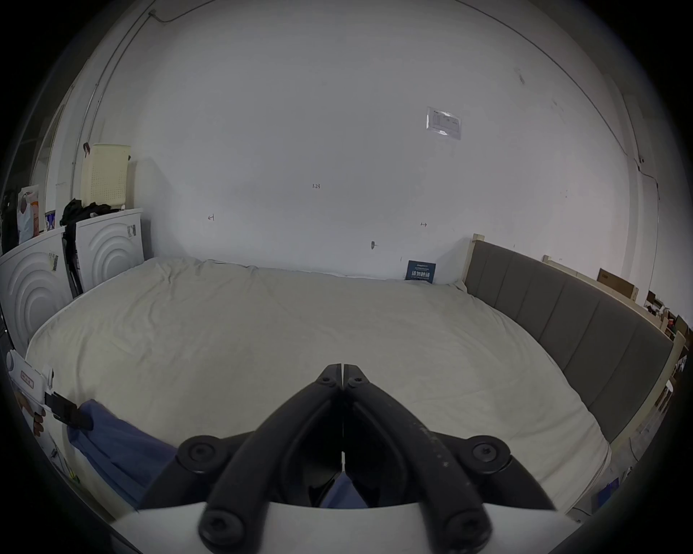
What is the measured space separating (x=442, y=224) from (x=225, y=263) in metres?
1.279

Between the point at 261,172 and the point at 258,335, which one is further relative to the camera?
the point at 261,172

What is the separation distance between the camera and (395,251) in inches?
44.56

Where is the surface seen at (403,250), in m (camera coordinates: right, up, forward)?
(0.324, 0.153, 1.133)

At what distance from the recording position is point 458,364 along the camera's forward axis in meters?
0.476

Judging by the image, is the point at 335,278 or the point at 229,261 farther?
the point at 229,261

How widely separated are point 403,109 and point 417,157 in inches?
11.87

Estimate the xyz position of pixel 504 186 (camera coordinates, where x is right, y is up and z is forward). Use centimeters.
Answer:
(103.1, 59.6, 99.4)

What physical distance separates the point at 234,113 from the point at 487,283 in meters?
1.692

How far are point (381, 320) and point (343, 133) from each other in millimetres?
948

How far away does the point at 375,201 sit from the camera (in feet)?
3.426

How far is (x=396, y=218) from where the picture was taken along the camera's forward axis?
42.34 inches

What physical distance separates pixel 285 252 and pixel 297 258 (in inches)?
3.03

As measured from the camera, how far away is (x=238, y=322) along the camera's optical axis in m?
0.552

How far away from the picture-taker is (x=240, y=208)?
102.9 cm

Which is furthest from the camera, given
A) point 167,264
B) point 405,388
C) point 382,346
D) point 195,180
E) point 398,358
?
point 195,180

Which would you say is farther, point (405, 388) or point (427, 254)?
point (427, 254)

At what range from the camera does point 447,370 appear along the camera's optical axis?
0.458 m

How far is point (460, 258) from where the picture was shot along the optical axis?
1149 mm

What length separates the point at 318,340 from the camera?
1.769 feet

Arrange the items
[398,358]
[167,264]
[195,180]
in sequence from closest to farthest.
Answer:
[398,358] → [167,264] → [195,180]

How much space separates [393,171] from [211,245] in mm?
1158

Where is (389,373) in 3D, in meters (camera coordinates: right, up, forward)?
(0.101, -0.228, 0.445)
